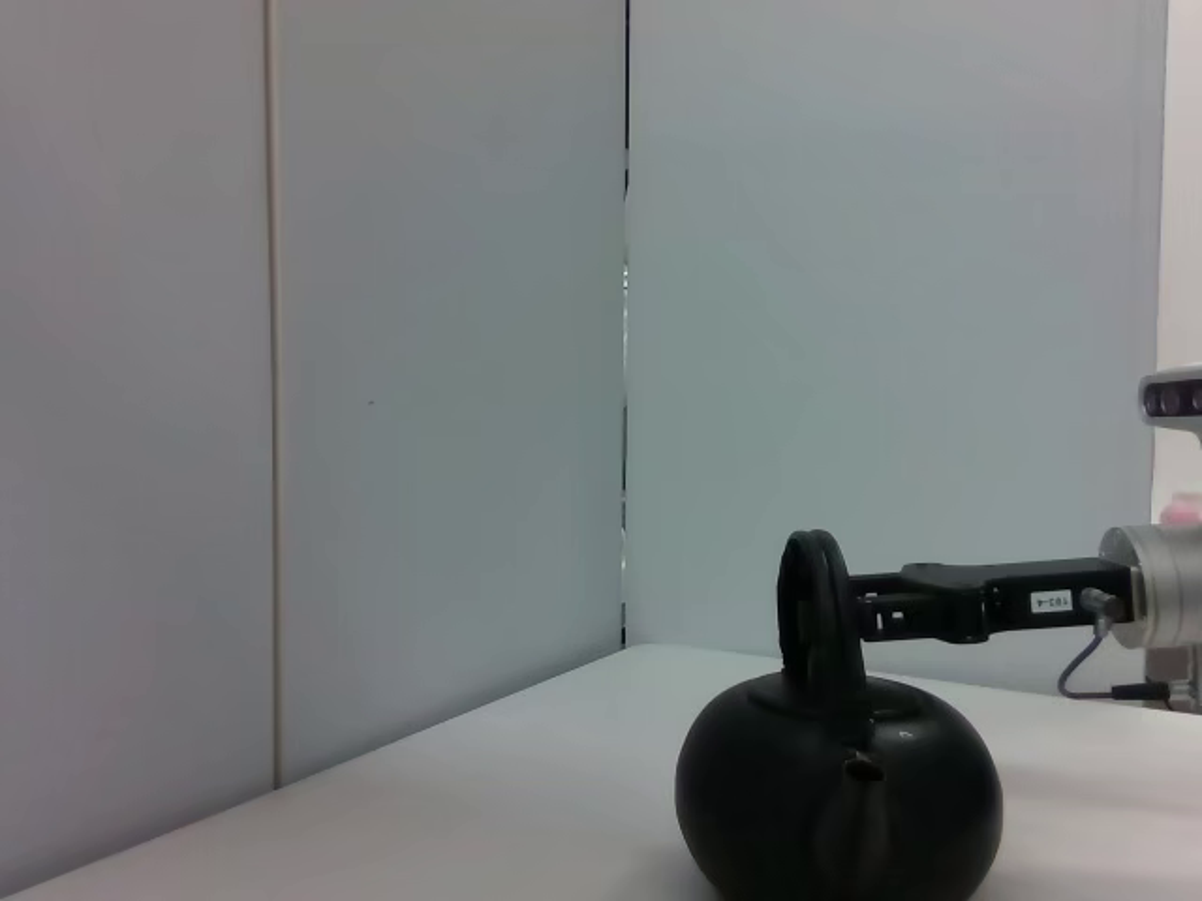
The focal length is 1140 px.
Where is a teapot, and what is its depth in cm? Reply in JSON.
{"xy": [832, 783], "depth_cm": 41.3}
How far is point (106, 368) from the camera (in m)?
0.528
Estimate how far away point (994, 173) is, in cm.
84.3
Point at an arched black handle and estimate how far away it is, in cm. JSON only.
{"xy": [816, 605], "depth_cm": 46.3}
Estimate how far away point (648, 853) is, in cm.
53.8
